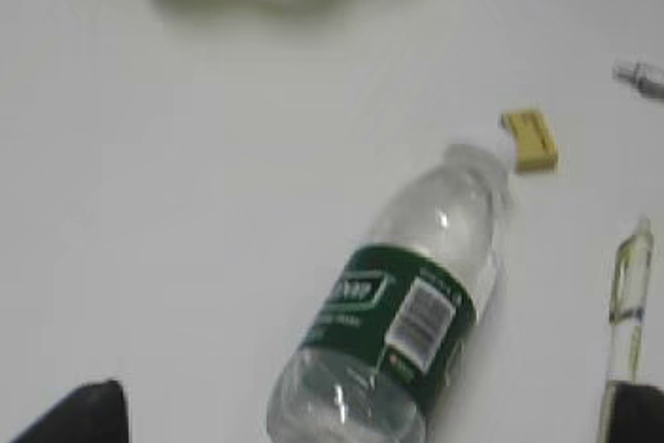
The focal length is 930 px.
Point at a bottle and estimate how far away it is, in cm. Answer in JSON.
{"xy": [364, 381], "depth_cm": 33.1}
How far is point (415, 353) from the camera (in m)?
0.34
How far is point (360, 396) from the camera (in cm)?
33.0
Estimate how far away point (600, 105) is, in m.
0.50
